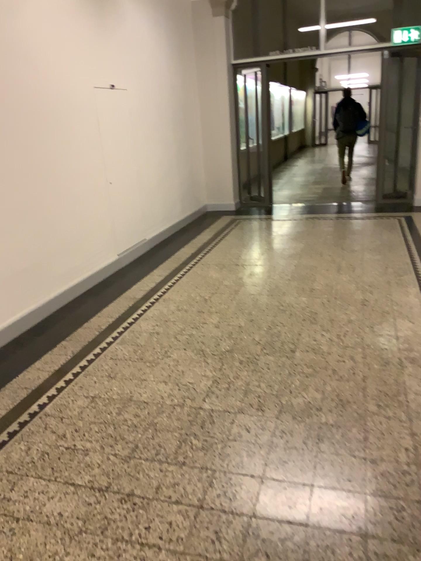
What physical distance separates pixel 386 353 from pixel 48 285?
260 cm

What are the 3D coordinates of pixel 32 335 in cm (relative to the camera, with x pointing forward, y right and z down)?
(335, -128, 44)

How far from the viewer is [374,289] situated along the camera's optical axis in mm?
3721

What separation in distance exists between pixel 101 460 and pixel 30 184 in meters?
2.29

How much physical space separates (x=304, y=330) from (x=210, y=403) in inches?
39.3

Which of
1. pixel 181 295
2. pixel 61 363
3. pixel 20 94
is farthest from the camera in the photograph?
pixel 181 295

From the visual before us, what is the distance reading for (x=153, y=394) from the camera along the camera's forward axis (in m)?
2.50

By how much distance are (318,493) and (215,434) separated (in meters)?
0.55

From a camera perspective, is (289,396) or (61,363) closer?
(289,396)

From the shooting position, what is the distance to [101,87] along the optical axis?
447 cm

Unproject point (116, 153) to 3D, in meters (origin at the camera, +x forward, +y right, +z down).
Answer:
(4.79, -0.96, -1.25)

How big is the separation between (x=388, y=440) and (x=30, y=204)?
9.54 ft

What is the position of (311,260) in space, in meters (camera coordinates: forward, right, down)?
(4.48, 0.98, -0.13)

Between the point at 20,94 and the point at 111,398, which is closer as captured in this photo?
the point at 111,398

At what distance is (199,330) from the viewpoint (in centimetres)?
321

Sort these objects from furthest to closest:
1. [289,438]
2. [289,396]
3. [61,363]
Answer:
[61,363] > [289,396] > [289,438]

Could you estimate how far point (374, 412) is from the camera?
221cm

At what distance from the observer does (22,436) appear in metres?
2.22

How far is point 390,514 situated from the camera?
1654 millimetres

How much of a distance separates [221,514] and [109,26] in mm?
4581

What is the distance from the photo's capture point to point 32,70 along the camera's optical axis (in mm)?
3490

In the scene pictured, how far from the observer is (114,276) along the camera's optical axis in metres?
4.47
